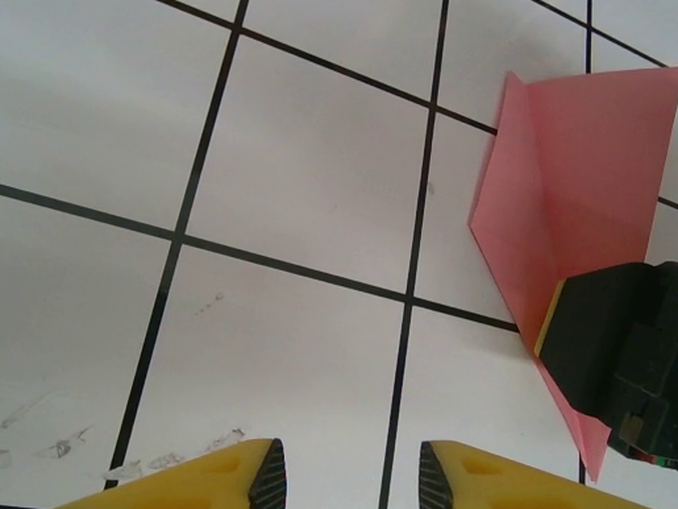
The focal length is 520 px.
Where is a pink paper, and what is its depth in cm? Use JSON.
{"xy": [574, 168], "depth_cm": 26.7}
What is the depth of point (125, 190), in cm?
19.5
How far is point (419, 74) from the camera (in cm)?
26.0
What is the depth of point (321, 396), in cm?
20.4
